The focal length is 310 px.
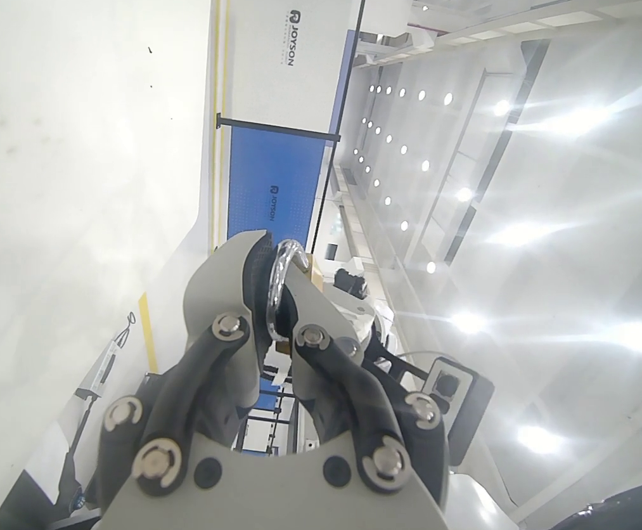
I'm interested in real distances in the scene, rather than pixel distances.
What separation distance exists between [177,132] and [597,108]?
16.964 feet

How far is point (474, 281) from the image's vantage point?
531.3cm

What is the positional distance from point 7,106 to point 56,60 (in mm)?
58

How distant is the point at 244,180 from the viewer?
3248 millimetres

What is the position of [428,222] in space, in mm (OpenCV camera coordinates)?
(2154, -866, 6409)

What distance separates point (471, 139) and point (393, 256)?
2976mm

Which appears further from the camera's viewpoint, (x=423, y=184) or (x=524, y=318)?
(x=423, y=184)

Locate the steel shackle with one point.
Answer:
[277,283]

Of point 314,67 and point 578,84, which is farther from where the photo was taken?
point 578,84

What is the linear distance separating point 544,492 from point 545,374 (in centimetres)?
136.8

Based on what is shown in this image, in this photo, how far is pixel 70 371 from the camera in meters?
0.274

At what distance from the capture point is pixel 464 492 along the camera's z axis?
457 millimetres

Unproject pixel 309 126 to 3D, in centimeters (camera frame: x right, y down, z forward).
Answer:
(-11.0, -136.1, 296.8)

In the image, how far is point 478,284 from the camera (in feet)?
17.109

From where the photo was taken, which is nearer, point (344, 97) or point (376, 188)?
point (344, 97)

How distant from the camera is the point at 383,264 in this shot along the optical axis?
25.152 feet

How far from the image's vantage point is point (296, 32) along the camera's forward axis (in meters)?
2.553

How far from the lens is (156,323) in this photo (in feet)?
7.105
